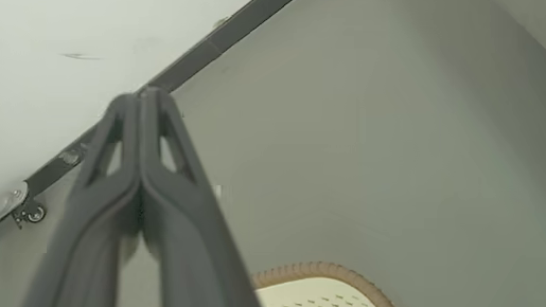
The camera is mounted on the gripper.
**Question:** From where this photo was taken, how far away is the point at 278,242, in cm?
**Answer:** 64.6 cm

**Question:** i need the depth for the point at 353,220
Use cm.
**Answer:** 60.9 cm

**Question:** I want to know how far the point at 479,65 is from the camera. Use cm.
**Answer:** 60.6 cm

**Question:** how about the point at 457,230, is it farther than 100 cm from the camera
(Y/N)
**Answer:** N

